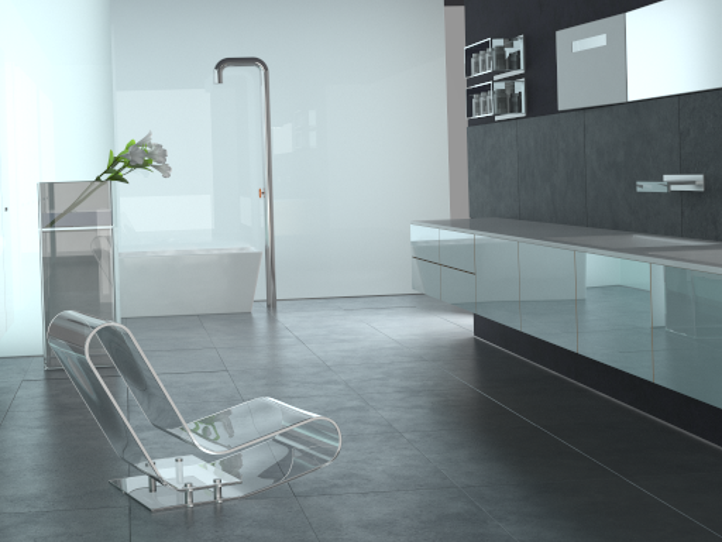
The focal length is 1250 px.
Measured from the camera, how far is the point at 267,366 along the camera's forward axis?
32.2 feet

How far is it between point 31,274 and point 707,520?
6.69m

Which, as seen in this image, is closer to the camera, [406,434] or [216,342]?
[406,434]

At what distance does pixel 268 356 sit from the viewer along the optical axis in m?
10.3

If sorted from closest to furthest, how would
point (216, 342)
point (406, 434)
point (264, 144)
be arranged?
point (406, 434) → point (216, 342) → point (264, 144)

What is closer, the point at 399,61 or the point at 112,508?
the point at 112,508

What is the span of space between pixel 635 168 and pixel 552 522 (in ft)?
9.38

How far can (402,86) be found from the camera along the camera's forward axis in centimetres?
1492

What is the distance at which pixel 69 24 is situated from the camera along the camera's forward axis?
34.2 feet

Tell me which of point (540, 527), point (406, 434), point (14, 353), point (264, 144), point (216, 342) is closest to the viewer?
point (540, 527)

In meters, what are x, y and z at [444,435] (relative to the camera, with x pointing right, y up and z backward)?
(0.46, -0.92, -7.19)

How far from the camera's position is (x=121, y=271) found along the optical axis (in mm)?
13286

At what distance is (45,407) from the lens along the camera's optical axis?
825cm

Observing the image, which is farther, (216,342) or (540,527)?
(216,342)

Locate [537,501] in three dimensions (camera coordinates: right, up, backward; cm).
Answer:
(78, -103, -577)

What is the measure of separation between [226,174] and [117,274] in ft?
13.5

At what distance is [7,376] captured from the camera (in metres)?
9.56

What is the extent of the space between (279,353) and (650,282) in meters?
5.22

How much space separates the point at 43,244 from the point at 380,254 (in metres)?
5.92

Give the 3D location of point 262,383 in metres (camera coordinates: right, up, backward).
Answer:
(-0.71, -0.81, -9.04)

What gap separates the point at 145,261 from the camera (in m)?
13.3

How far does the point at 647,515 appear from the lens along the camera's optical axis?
5529 millimetres

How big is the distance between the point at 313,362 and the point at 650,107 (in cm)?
373
